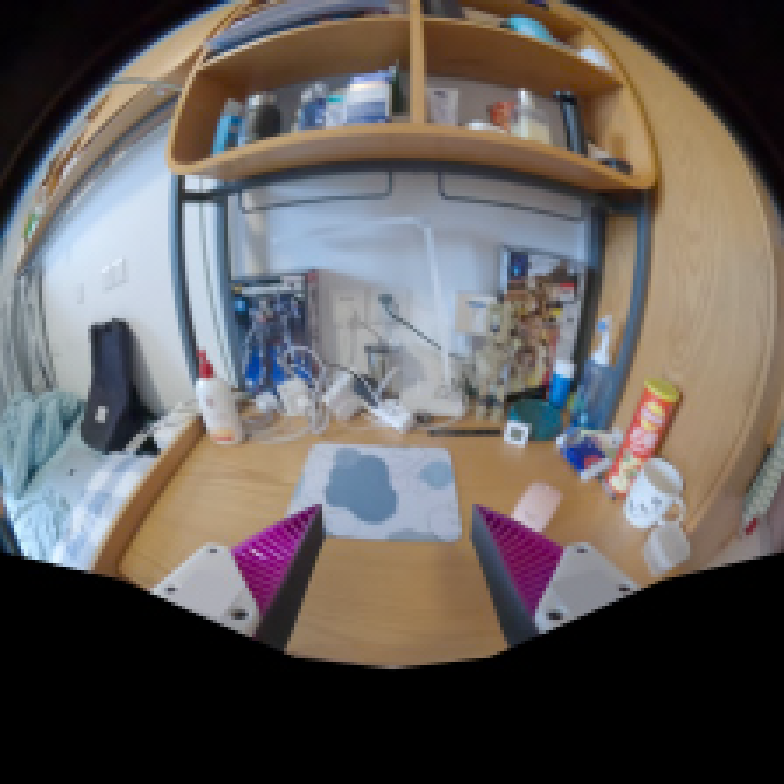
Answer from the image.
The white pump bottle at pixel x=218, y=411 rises seven inches from the tabletop.
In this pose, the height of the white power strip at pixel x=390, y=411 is two inches.
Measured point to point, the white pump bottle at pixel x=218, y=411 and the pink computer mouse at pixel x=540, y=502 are twenty-four inches apart.
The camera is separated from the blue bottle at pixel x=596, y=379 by twenty-one inches.
